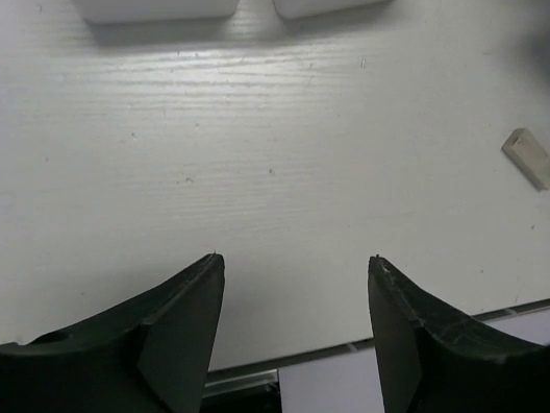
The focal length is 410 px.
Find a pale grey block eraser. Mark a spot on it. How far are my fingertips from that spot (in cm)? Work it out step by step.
Where the fingertips would meet: pixel (294, 264), depth ≈ 14.9 cm
Pale grey block eraser: pixel (521, 147), depth ≈ 31.8 cm
Forward = object depth - fingertip depth = 31.8 - 14.9 = 16.9 cm
Right of the fingertips ≈ 17.2 cm
Down from the fingertips ≈ -7.2 cm
Distance = √(forward² + right² + down²) = √(16.9² + 17.2² + (-7.2)²) = 25.2 cm
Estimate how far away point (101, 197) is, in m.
0.250
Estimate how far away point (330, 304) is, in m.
0.303
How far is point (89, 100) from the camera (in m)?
0.241
